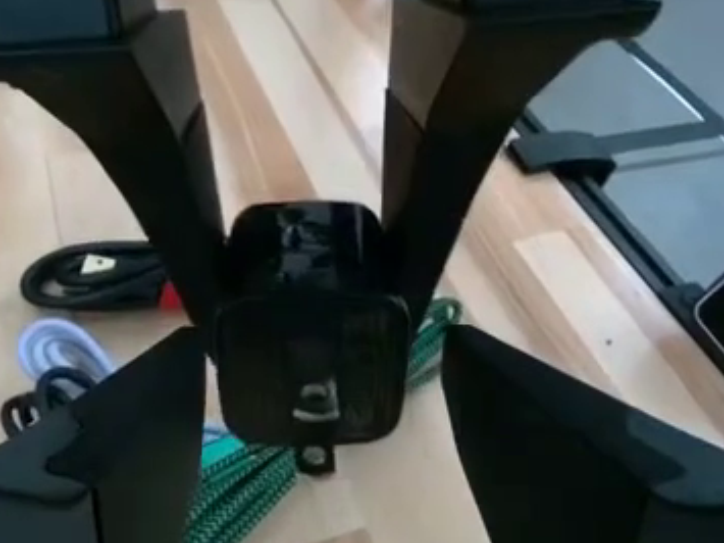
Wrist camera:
What distance separates the point at x=604, y=495 from the camera? I need it in mm.
68
What distance separates the point at x=398, y=464 from the camera? I need it in mm.
265
What distance separates the point at x=288, y=535 from the camera? I need it in mm.
239
